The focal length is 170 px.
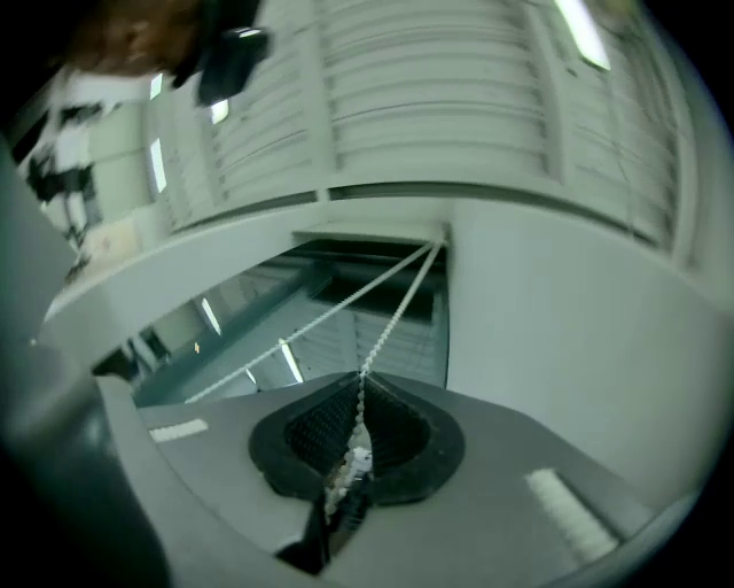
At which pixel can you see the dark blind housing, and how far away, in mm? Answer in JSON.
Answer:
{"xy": [380, 247], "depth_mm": 1077}

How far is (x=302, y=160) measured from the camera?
1.238m

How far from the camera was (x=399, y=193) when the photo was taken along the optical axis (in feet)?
3.456

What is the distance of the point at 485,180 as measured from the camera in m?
0.752

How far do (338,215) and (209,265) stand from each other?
799 mm

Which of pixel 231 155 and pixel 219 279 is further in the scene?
pixel 231 155

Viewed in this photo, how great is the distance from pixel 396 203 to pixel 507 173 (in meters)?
0.655

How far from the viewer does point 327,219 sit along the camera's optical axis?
1.092 m

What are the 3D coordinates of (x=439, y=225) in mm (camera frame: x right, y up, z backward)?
(378, 330, -836)

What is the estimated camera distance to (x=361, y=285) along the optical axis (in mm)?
1112

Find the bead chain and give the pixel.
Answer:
(401, 309)

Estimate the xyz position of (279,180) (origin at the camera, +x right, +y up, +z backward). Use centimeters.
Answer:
(-83.7, 103.2, -140.1)

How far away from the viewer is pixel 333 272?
1228 millimetres

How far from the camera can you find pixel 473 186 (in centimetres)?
86.0

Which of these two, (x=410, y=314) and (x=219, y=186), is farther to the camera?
(x=219, y=186)

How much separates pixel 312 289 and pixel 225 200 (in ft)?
6.861

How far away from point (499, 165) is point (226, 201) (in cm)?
291.2

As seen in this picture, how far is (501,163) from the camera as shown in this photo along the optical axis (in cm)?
79.0

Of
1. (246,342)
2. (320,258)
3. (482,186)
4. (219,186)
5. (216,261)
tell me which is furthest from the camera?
(219,186)
